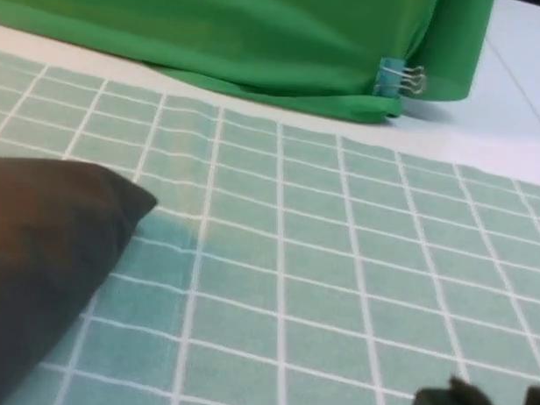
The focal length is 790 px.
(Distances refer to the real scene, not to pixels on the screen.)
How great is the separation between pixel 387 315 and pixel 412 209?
149 millimetres

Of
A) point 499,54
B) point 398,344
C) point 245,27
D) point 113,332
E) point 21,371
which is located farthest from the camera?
point 499,54

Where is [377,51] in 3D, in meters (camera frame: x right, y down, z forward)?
(0.089, -0.126, 0.685)

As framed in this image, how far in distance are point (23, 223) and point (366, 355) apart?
0.601ft

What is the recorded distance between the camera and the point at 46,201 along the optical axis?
0.381m

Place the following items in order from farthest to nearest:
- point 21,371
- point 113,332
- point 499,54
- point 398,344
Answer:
point 499,54 > point 398,344 > point 113,332 > point 21,371

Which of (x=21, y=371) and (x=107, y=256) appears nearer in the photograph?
(x=21, y=371)

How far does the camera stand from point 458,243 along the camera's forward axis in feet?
1.796

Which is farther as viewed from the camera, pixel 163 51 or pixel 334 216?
pixel 163 51

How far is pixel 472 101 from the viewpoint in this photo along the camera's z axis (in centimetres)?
83.8

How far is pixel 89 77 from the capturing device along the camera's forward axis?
2.091ft

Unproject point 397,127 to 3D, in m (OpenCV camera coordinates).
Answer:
(0.111, -0.065, 0.713)

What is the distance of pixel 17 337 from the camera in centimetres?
31.1

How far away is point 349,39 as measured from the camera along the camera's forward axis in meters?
0.682

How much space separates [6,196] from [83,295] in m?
0.063

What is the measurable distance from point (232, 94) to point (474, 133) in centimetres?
22.9

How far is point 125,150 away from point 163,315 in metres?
0.180

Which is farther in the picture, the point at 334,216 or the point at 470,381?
the point at 334,216

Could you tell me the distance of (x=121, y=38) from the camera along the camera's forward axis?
688 mm

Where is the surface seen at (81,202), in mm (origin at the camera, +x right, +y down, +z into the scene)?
(-94, 0, 393)

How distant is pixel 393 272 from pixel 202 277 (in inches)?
4.98

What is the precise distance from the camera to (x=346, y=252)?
1.628 ft

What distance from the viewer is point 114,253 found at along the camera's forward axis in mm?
402
